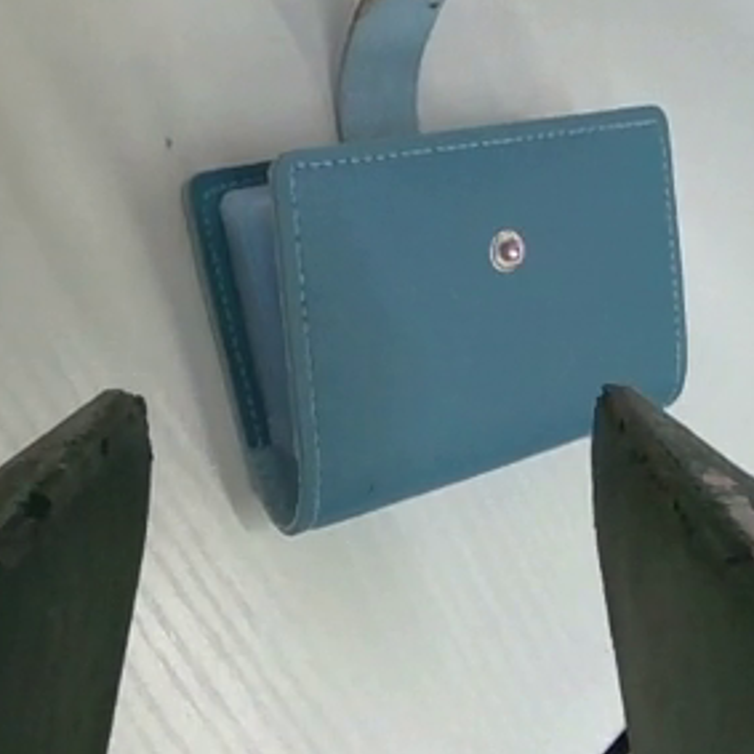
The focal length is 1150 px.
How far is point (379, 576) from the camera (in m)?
0.25
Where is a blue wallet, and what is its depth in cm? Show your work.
Pixel: (438, 270)
Endpoints: (360, 3), (512, 460)
Size in pixels = sqrt((512 - 360)^2 + (460 - 3)^2) = 482 px
Actual size ≈ 10.4 cm
Distance = focal length * actual size / size in pixels = 1150 * 10.4 / 482 = 24.8 cm
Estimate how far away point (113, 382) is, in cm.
22.6
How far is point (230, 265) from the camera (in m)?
0.24
